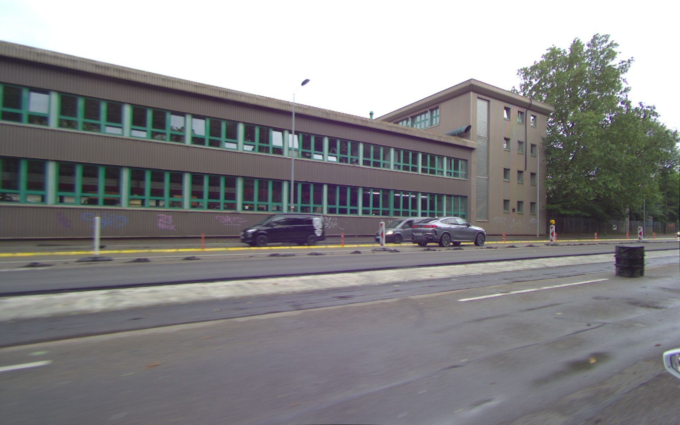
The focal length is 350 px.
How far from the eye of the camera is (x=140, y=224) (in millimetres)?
22431

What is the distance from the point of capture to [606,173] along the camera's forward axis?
44185mm

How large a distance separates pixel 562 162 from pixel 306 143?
32.8m

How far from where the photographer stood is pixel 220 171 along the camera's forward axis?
82.6ft

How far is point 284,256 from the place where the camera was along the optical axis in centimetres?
1082

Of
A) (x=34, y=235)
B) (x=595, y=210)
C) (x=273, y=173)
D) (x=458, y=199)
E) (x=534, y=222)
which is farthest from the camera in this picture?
(x=595, y=210)

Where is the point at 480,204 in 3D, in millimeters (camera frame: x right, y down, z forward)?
(15902, -1175, 40378)

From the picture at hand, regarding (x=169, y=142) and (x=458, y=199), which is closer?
(x=169, y=142)

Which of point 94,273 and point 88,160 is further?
point 88,160

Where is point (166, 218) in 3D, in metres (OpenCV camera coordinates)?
(-11.72, 0.20, 23.20)

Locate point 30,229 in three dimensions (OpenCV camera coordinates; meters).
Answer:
(-17.57, 0.79, 19.65)

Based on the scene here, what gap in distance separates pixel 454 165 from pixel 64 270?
1526 inches

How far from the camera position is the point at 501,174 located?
42.1 m

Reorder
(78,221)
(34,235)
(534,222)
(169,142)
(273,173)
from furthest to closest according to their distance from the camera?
1. (534,222)
2. (273,173)
3. (169,142)
4. (78,221)
5. (34,235)

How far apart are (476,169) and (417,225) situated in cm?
2481

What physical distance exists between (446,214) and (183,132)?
97.3 ft

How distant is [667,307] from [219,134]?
30672 mm

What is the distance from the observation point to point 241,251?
475 inches

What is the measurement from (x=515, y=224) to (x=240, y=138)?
34.8 meters

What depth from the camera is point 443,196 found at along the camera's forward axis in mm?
37123

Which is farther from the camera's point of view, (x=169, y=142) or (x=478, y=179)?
(x=478, y=179)

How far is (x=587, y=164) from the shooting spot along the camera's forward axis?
144 ft

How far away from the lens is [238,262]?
941 centimetres
